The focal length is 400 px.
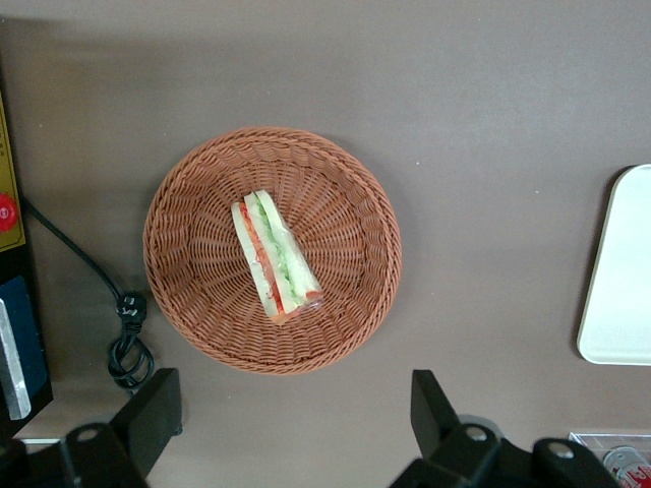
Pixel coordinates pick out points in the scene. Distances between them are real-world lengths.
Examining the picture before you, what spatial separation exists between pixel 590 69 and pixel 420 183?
0.223 m

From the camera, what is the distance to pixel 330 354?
1.575ft

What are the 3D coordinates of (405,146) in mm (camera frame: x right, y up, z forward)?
(91, 121, 464)

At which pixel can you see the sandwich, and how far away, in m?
(272, 258), 0.410 m

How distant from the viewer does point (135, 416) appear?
0.374 ft

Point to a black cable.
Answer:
[127, 325]

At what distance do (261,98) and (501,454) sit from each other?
0.434 metres

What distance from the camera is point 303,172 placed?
18.17 inches

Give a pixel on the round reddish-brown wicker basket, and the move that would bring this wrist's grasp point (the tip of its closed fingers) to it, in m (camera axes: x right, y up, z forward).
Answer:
(356,192), offset (0.044, 0.116, 0.282)

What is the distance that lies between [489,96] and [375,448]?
19.90 inches

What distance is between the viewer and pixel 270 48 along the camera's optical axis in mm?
436

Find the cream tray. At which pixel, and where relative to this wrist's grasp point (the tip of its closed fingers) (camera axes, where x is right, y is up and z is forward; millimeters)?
[623, 275], offset (389, 20, 338)

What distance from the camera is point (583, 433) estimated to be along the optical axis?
57.6 cm

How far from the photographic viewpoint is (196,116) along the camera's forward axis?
457 millimetres

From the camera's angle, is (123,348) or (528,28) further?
(123,348)

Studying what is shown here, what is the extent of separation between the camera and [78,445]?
0.099 meters

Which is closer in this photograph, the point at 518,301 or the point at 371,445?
the point at 518,301

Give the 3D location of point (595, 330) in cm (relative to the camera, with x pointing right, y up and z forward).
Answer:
(35.8, -10.9, 52.5)

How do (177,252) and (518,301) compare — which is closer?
(177,252)

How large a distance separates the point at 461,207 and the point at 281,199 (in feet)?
0.721

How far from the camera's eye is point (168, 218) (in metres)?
0.450
